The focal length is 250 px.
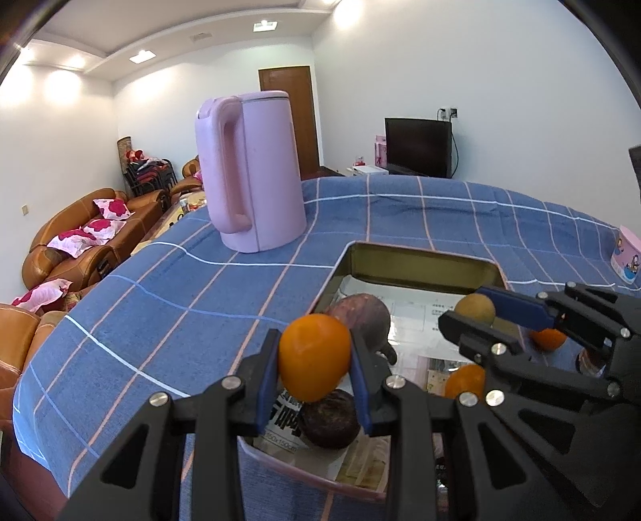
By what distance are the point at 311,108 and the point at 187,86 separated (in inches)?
85.73

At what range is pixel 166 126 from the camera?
292.7 cm

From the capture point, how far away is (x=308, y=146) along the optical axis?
12.806 feet

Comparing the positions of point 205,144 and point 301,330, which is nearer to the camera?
point 301,330

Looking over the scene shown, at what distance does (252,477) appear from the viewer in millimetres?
104

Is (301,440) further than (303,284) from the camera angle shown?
No

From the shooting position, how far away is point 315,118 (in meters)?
3.657

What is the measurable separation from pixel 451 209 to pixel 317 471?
38.6cm

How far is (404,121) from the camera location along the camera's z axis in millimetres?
1538

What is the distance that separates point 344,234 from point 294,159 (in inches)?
5.10

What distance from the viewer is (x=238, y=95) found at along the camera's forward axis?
0.220 meters

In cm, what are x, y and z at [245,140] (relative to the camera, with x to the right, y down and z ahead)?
(-8.0, -15.7, 25.0)

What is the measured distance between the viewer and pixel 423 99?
1.414 metres

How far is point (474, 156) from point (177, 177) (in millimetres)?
4116

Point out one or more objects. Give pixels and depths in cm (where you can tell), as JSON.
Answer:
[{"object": "tall pink kettle", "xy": [252, 172], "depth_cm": 27.5}, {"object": "orange", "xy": [547, 339]}, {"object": "dark wrinkled fruit", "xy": [329, 419], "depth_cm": 11.5}, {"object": "metal tray", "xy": [421, 265], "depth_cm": 21.8}, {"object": "pink cup", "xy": [627, 257]}, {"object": "blue checked tablecloth", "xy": [180, 289], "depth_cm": 26.3}]

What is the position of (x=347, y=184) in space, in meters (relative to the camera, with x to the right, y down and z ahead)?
(0.058, -0.153, 0.398)

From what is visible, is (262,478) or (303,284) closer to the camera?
(262,478)

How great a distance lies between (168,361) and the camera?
17.9cm
